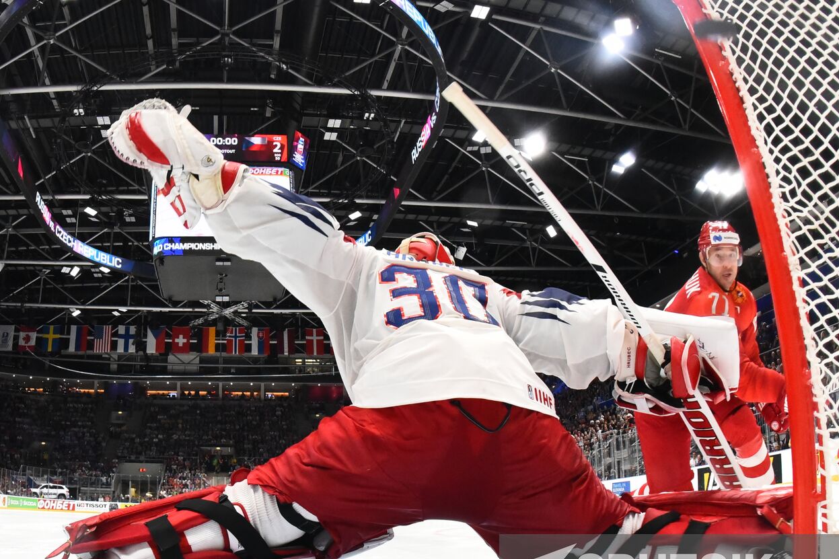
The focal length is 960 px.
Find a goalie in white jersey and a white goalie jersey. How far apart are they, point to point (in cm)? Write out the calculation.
Goalie in white jersey: pixel (397, 421), depth ~ 233.5 cm
White goalie jersey: pixel (420, 311), depth ~ 252.7 cm
Difference in the image plane ~ 27.6 cm
Depth difference = 252.7 - 233.5 = 19.2 cm
Distance = sqrt(difference in the image plane**2 + depth difference**2) = sqrt(27.6**2 + 19.2**2) = 33.6 cm
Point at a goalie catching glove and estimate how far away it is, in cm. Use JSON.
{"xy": [176, 159], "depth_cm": 249.0}
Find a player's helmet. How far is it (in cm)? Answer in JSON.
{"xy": [425, 248], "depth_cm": 291.1}
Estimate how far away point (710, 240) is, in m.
3.75
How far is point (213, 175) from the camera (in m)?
2.49
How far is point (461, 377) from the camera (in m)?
2.37
